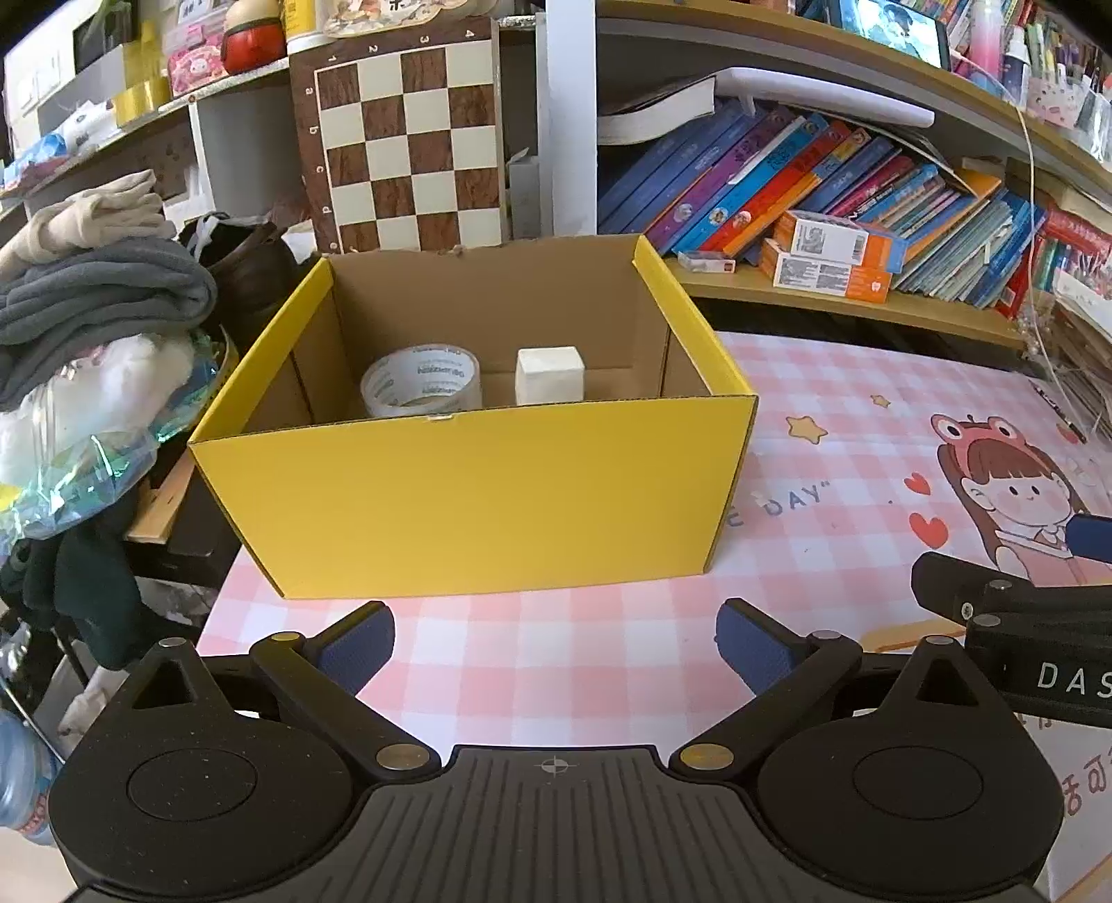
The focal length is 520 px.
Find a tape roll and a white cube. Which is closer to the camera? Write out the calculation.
Tape roll: at (418, 380), depth ~ 38.0 cm
White cube: at (550, 374), depth ~ 32.8 cm
Depths: 32.8 < 38.0
Answer: white cube
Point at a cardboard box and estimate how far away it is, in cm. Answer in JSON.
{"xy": [805, 233], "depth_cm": 43.5}
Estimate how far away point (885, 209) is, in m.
0.447
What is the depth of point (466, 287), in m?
0.360
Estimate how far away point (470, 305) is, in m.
0.370
